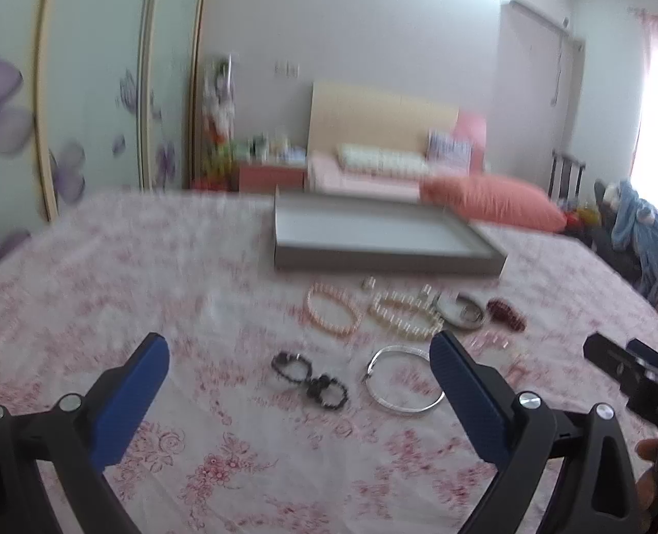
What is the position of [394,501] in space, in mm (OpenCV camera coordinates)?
(44, 144, 151)

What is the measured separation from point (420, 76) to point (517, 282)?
7.497 feet

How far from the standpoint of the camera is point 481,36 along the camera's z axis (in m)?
1.906

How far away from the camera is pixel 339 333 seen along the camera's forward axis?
0.931 feet

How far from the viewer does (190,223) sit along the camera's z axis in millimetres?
432

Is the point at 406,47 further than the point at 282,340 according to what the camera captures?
Yes

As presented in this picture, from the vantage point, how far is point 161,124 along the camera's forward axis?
1.483 metres

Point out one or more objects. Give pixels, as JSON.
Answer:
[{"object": "black bracelet", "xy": [305, 374]}]

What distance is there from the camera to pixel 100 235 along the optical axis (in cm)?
36.0

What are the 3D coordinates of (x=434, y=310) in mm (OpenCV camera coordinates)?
(116, 48, 330)

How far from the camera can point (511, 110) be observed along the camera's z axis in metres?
2.264

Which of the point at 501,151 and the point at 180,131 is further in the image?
the point at 501,151

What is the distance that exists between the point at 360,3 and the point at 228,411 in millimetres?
2580

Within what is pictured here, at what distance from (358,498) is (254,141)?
2278 mm

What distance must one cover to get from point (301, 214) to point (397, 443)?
395 mm

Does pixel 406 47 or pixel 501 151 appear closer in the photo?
pixel 406 47

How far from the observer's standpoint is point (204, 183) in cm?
199.8

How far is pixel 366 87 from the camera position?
207.0cm
